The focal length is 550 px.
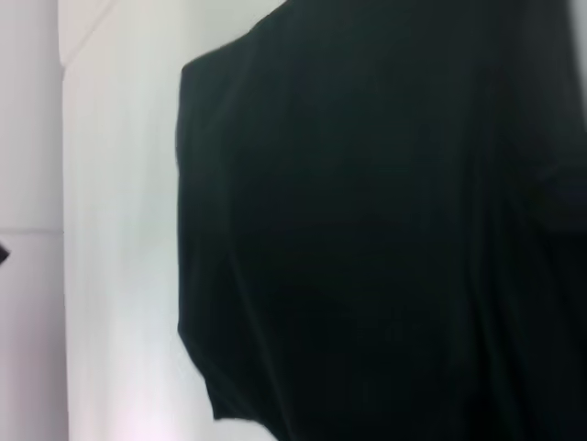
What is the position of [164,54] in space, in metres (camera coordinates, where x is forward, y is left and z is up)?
(0.493, 0.119, 0.147)

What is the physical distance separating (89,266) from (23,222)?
0.644 feet

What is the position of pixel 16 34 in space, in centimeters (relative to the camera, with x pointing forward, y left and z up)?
(81.7, 41.2, 27.3)

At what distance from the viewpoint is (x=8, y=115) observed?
31.68 inches

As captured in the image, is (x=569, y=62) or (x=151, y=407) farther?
(x=151, y=407)

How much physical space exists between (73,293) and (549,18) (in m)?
0.690

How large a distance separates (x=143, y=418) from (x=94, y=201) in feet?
0.870

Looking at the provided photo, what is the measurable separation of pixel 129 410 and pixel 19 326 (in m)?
0.326

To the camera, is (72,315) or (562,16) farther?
(72,315)

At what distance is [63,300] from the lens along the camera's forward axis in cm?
83.4

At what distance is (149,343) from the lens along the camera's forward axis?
52.9cm

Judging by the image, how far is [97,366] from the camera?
65.3cm

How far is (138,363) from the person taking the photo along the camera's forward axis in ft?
1.808

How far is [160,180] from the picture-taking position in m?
0.501

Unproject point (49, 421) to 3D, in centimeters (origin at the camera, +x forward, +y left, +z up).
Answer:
(81.8, 36.5, -29.1)

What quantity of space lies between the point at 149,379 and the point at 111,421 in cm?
12.5

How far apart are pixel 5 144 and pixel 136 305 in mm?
402

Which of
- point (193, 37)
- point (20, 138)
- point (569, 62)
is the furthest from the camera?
point (20, 138)

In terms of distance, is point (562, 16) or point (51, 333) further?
point (51, 333)

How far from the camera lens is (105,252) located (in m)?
0.631

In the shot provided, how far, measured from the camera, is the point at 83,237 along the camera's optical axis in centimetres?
70.5

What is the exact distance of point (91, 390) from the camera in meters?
0.672

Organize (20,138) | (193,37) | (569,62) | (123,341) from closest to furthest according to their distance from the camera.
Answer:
(569,62)
(193,37)
(123,341)
(20,138)
